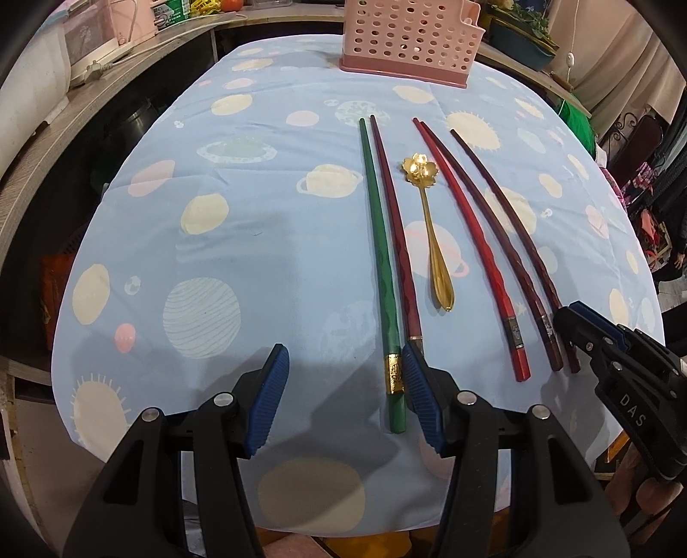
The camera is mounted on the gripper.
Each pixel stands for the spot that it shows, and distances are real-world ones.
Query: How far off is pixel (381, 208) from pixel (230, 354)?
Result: About 12.5 cm apart.
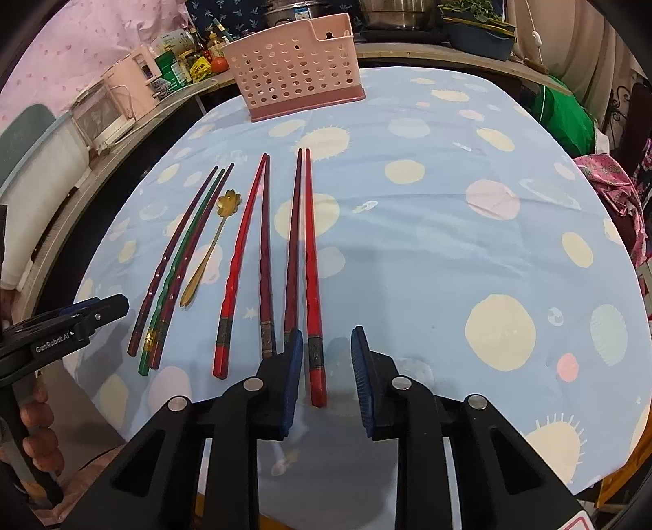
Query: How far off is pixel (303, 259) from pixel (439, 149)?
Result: About 17.0 cm apart.
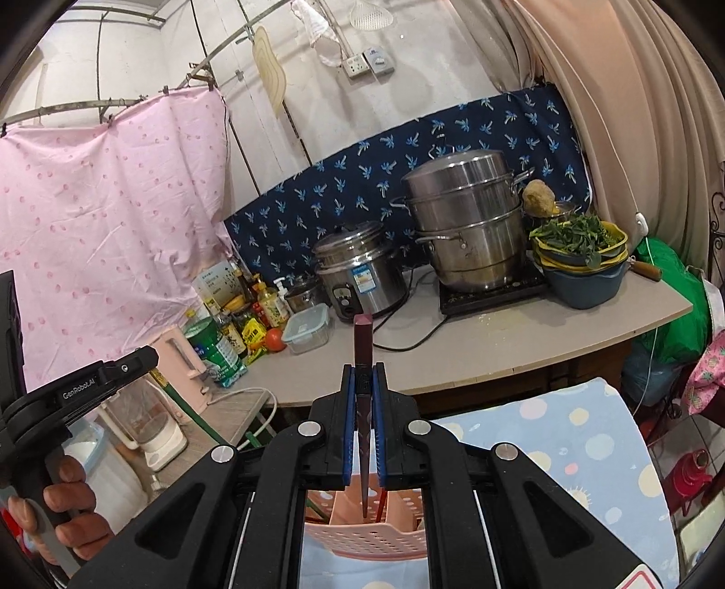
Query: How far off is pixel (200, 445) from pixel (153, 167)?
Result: About 97.2 cm apart.
